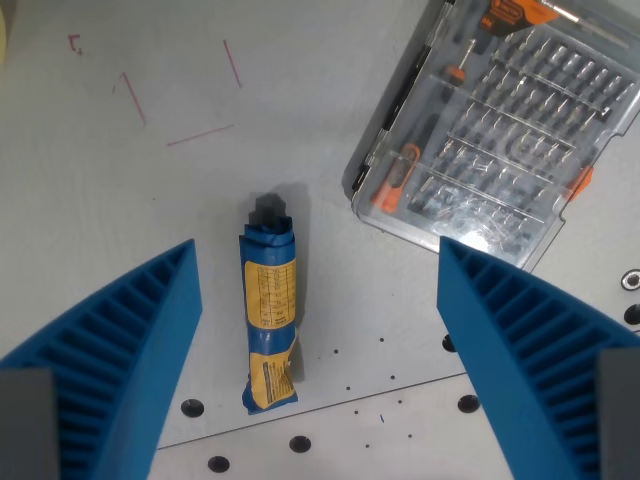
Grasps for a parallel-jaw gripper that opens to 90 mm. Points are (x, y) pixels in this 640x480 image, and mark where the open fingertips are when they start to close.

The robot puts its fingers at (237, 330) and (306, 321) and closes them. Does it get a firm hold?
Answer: Yes

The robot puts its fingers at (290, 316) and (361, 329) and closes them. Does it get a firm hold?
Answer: No

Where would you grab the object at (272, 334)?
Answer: [[233, 313], [310, 312]]

